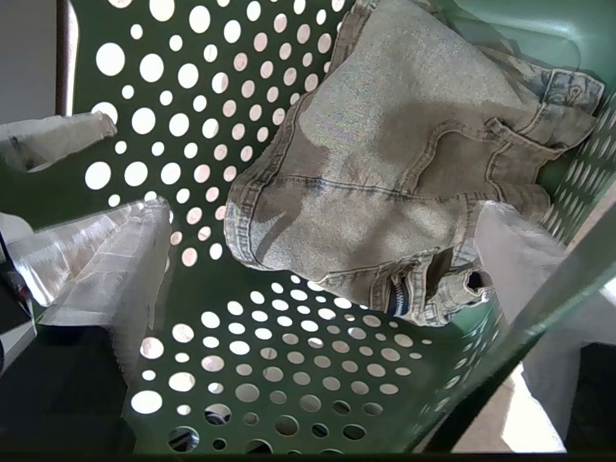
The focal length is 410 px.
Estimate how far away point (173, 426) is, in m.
0.241
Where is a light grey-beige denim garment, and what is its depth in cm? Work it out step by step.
Pixel: (429, 127)
Opposite edges: (351, 301), (462, 38)
Span in pixels = sqrt((462 - 351)**2 + (301 - 38)**2) = 285 px
Actual span ~ 22.6 cm
Depth = focal length * actual span / span in pixels = 410 * 22.6 / 285 = 32.5 cm
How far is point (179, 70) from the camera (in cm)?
26.4
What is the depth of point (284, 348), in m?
0.314
